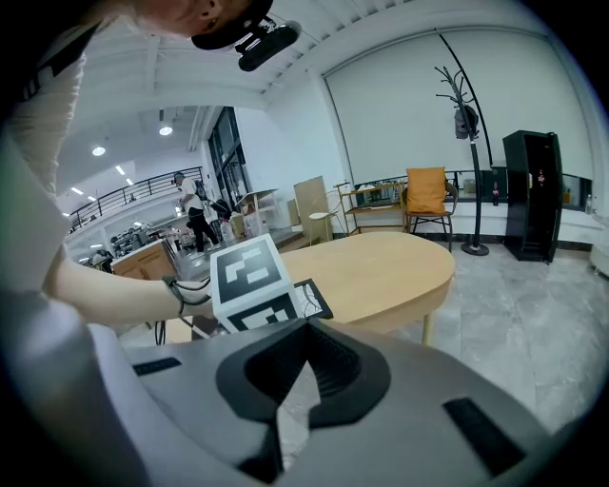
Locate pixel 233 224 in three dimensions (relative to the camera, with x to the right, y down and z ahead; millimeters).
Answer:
(-1714, -542, 3122)

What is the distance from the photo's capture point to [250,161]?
297.1 cm

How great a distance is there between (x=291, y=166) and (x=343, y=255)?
2.302 m

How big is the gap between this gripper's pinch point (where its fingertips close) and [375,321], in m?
0.230

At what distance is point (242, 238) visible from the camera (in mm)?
2934

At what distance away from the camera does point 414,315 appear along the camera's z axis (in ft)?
0.919

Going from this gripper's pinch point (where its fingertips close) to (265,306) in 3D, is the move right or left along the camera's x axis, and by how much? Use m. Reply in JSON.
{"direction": "left", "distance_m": 0.025}

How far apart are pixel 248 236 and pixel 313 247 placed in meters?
2.629

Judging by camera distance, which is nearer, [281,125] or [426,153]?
[426,153]

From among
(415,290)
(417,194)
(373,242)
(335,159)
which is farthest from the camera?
(335,159)

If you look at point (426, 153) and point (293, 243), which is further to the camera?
point (293, 243)

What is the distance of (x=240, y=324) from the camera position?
0.102 m

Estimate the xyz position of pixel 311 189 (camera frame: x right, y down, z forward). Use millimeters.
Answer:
(72, -930, 2193)

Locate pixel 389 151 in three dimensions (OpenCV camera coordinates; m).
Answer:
(1.010, -1.183, 1.427)

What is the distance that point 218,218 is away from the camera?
18.190 feet

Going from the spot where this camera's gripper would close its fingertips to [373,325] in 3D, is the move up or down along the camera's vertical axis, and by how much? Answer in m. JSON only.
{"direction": "down", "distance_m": 0.109}

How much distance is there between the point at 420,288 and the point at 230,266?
36.2 centimetres

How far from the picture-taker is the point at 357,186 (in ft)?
6.329

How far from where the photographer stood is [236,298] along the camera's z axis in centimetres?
9.9

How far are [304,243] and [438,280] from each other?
1.919 m

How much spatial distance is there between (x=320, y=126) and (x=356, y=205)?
127.2 cm

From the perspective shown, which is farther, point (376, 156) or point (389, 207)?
point (376, 156)

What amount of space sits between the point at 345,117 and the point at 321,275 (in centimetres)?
224.6

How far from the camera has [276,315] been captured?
11.4cm

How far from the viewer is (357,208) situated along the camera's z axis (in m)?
1.724

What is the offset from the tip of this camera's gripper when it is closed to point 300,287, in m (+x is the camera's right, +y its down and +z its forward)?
(-0.011, 0.052, 0.266)

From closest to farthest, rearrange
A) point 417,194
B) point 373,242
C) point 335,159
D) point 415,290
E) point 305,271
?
1. point 415,290
2. point 305,271
3. point 373,242
4. point 417,194
5. point 335,159
